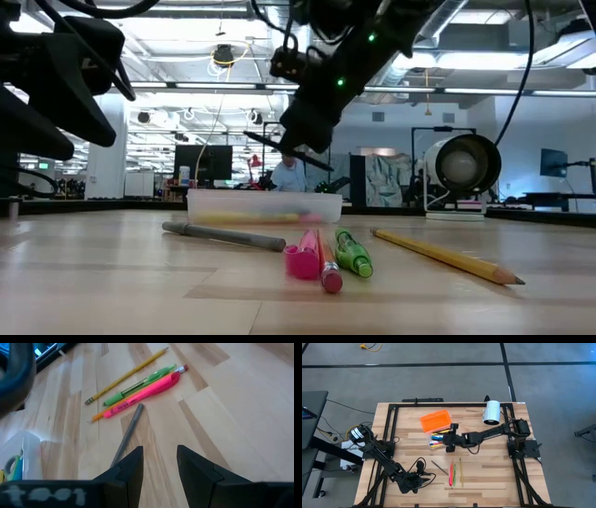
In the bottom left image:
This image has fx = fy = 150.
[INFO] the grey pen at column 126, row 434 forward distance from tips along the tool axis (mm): 97
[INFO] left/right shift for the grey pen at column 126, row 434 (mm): left by 41
